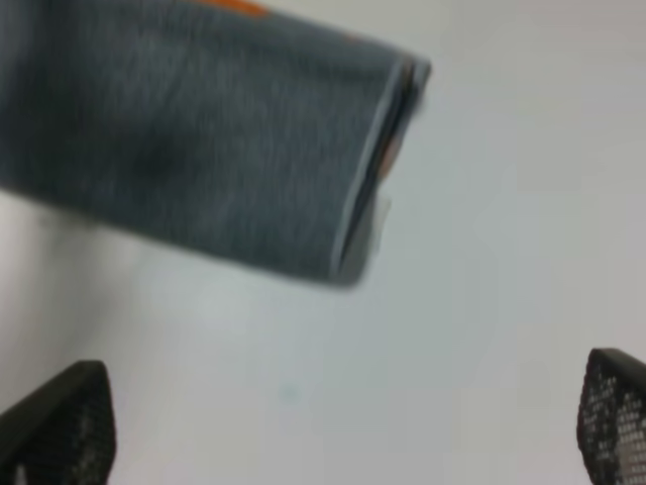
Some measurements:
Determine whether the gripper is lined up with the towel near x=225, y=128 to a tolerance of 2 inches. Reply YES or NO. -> NO
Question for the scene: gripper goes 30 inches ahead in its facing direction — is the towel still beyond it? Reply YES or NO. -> NO
